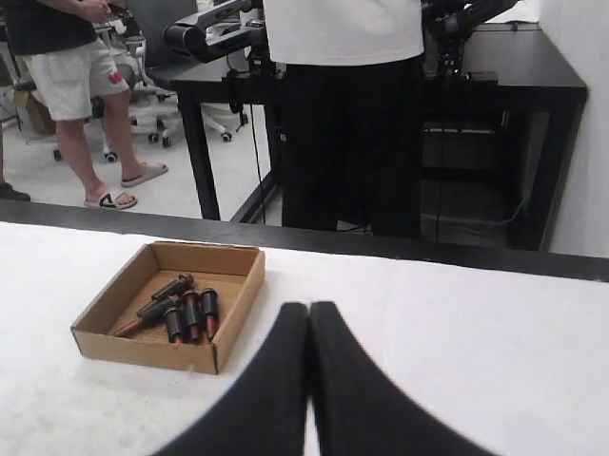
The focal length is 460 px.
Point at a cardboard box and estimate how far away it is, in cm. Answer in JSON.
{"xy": [231, 270], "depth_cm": 58.4}
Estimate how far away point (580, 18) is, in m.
1.300
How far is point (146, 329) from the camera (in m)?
0.510
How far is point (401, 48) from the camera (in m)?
1.107
